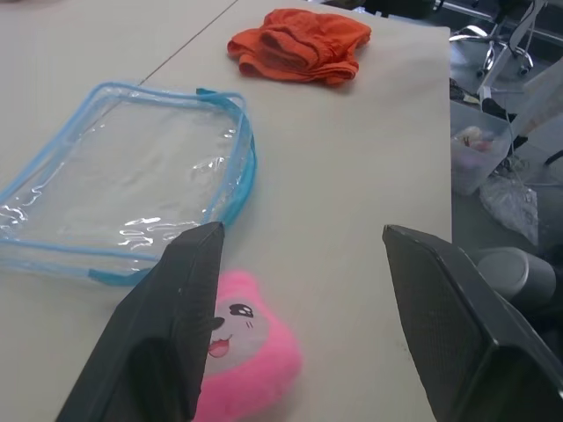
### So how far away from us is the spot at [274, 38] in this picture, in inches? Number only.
18.2

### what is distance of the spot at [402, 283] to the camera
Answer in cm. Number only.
8.7

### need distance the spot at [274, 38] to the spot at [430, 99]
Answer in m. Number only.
0.220

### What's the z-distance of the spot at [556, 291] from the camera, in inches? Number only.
16.1

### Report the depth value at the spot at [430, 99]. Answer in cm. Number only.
43.8

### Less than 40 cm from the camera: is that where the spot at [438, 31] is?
no

